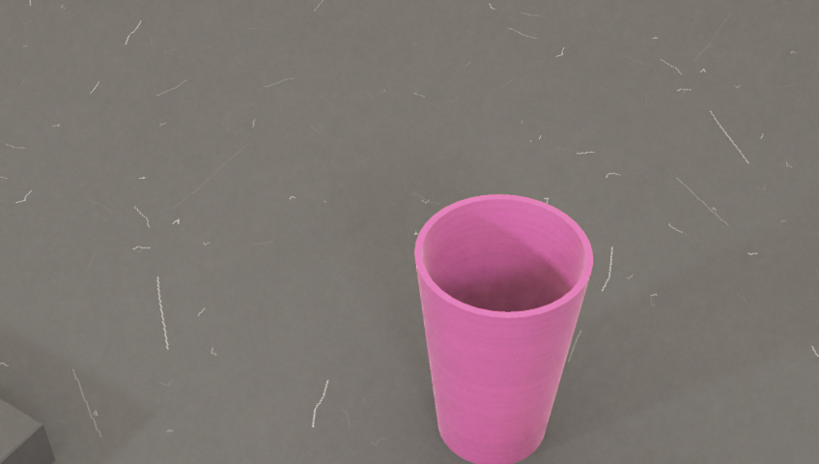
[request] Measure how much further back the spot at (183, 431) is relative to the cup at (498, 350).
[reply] approximately 8.1 centimeters
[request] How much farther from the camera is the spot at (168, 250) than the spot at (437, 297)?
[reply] approximately 17.5 centimeters
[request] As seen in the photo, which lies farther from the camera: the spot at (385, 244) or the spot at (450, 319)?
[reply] the spot at (385, 244)
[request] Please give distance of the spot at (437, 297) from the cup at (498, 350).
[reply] approximately 3.3 centimeters
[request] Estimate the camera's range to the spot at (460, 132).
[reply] approximately 70.8 centimeters
